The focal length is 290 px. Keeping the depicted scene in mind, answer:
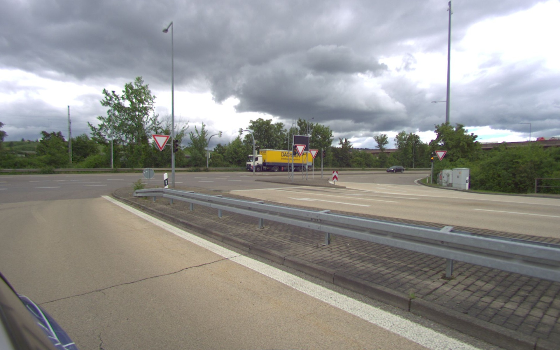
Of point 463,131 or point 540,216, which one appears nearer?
point 540,216

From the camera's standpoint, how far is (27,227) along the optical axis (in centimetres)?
782

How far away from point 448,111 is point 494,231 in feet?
142

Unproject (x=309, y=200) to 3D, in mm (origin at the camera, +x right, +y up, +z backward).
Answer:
(1575, -1187, -13599)

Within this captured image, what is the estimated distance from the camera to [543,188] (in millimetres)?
20944

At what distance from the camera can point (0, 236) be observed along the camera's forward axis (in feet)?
22.2

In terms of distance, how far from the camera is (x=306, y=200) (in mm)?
13329

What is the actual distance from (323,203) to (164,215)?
6419 mm

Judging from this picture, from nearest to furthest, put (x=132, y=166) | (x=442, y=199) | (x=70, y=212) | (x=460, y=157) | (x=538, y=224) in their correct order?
(x=538, y=224), (x=70, y=212), (x=442, y=199), (x=460, y=157), (x=132, y=166)

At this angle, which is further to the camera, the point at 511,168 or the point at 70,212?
the point at 511,168

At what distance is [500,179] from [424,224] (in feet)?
69.6

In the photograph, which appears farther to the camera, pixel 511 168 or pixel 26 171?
pixel 26 171

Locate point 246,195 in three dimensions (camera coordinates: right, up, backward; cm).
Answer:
(-161, -114, -1594)

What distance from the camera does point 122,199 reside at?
1383 cm

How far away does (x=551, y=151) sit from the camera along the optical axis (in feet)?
70.2

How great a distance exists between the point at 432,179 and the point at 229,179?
87.8 feet

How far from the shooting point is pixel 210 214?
878 centimetres

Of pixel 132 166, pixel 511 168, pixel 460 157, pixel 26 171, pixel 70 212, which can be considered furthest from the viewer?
pixel 132 166

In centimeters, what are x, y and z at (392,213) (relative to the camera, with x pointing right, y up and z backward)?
(366, -122, -916)

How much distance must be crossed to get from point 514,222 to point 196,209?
9083 mm

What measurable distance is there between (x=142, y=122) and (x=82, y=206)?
128 feet

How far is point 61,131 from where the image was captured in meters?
53.7

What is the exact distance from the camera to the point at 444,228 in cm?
620
